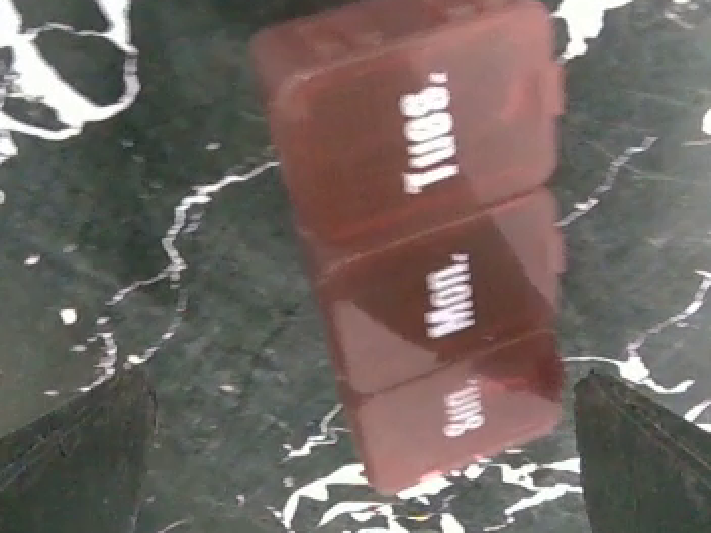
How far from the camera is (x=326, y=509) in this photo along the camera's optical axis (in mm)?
206

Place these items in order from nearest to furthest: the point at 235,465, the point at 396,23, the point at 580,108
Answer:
the point at 396,23 → the point at 580,108 → the point at 235,465

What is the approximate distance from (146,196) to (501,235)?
6.8 centimetres

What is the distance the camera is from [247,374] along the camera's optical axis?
0.581 feet

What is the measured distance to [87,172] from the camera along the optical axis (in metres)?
0.15

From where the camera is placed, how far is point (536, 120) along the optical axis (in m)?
0.11

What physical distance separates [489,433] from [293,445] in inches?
2.30

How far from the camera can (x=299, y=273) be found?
157 mm

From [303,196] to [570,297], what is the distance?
67mm

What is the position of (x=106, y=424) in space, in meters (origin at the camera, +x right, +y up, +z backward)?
(-0.039, -0.025, -0.123)

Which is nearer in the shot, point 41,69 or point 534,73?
point 534,73

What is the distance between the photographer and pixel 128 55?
132 millimetres

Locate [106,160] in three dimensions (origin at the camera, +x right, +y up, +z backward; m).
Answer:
(-0.045, 0.019, -0.145)

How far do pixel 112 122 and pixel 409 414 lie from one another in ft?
0.24

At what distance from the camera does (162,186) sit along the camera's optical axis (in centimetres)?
14.8

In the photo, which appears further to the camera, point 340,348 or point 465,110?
point 340,348

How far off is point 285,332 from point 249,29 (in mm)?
66

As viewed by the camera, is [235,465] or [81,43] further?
[235,465]

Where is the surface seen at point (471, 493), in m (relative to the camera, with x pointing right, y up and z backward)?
(0.029, -0.057, -0.196)

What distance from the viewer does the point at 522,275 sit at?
129 millimetres

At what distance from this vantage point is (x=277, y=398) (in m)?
0.18

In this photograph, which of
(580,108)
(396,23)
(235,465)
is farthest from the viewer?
(235,465)

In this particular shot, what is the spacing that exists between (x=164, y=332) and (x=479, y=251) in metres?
0.08
